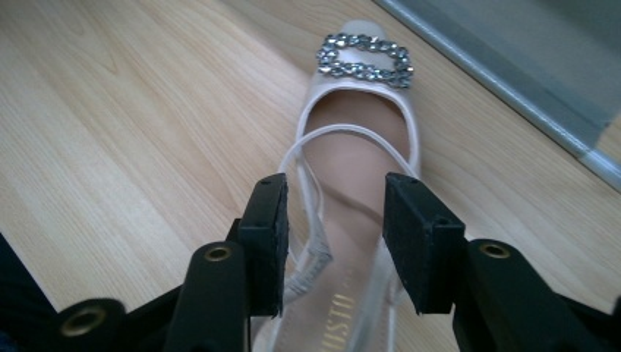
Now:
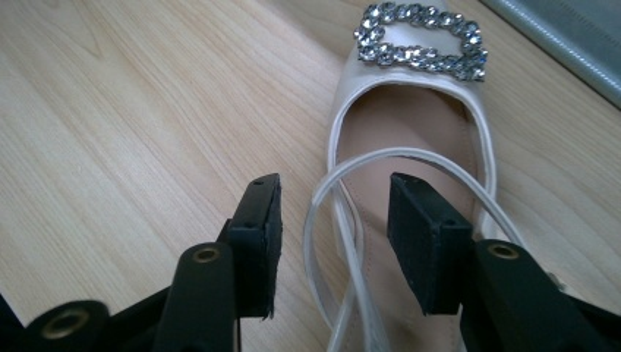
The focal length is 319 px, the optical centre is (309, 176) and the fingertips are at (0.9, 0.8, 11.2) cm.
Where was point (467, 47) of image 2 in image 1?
[399, 65]
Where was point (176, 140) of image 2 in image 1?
[177, 137]
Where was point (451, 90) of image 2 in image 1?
[386, 94]
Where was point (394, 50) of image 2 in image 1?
[344, 65]
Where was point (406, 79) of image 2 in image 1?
[353, 86]
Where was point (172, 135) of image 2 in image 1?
[174, 134]
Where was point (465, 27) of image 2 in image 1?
[398, 51]
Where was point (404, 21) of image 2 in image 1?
[354, 46]
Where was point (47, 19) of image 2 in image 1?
[74, 44]
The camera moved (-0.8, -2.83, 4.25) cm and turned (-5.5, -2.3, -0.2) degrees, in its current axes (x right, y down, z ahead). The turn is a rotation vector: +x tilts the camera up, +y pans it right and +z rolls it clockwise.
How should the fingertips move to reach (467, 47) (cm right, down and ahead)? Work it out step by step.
Same point in image 1: (399, 65)
Lens distortion: small
Corrected for the turn = (399, 65) rotated by (5.5, 2.3, 0.2) degrees = (417, 28)
Parallax in x = 417 − 467 = -50 px
Pixels from centre = 417 − 309 = 108 px
Depth = (focal length × move right − pixels from centre × move ahead) / parallax = (319 × (-0.8) − 108 × 4.25) / (-50) = (-255.2 − 459) / (-50) = -714.2 / (-50) = 14.3 cm
Right of the camera ≈ 7.2 cm
Down from the camera ≈ -5.9 cm
Offset = (right, down, depth) − fingertips = (7.2, -5.9, 14.3) − (0.9, 0.8, 11.2) = (6.3, -6.7, 3.1) cm
Would the fingertips close on that exact spot? no
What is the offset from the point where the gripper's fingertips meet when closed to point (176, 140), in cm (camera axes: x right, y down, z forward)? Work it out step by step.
Same point in image 1: (177, 137)
Lens distortion: small
Corrected for the turn = (177, 137) rotated by (5.5, 2.3, 0.2) degrees = (190, 106)
Parallax in y = 106 − 140 = -34 px
Pixels from centre = 106 − 176 = -70 px
Depth = (focal length × move down − pixels from centre × move ahead) / parallax = (319 × (-2.83) − (-70) × 4.25) / (-34) = (-902.77 − (-297.5)) / (-34) = -605.27 / (-34) = 17.8 cm
Right of the camera = (x − centre x) × depth / focal length = (176 − 309) × 17.8 / 319 = -7.4 cm
Down from the camera = (y − centre y) × depth / focal length = (140 − 176) × 17.8 / 319 = -2.0 cm
Offset = (right, down, depth) − fingertips = (-7.4, -2.0, 17.8) − (0.9, 0.8, 11.2) = (-8.3, -2.8, 6.6) cm
Would the fingertips close on that exact spot? no
